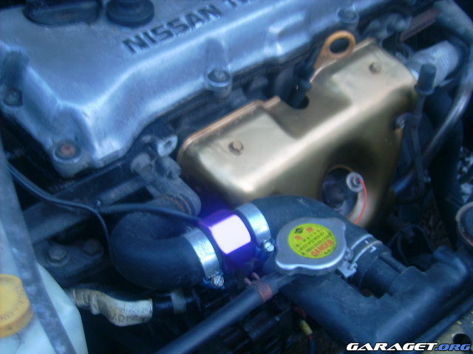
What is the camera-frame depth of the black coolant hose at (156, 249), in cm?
57.1
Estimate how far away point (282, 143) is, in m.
0.64
